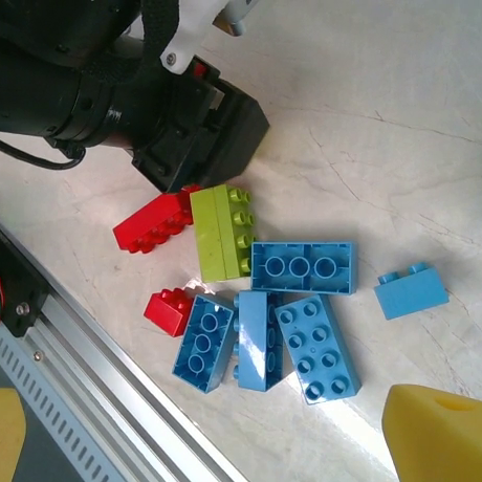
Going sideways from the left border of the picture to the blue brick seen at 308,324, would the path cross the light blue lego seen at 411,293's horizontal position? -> No.
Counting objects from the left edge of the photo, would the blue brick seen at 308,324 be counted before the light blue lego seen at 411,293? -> Yes.
